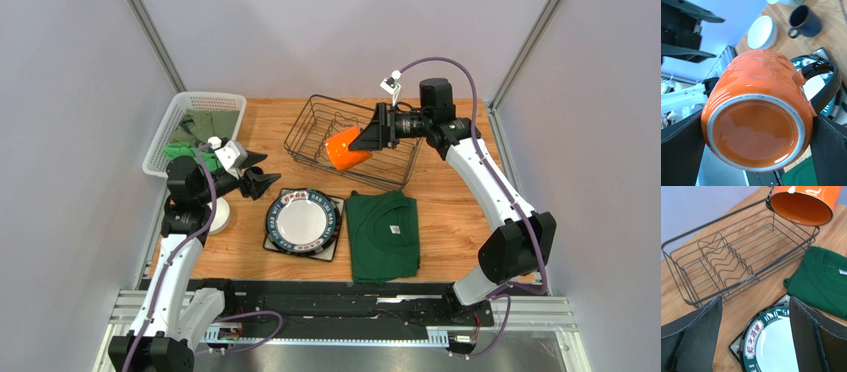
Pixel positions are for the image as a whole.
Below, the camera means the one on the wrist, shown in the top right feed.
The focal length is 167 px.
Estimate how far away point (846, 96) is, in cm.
36.7
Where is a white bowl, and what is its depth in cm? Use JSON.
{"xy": [761, 33], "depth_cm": 62.5}
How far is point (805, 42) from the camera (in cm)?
50.4
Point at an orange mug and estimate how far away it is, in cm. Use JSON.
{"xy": [757, 112], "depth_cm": 11.0}
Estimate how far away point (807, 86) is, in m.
0.440
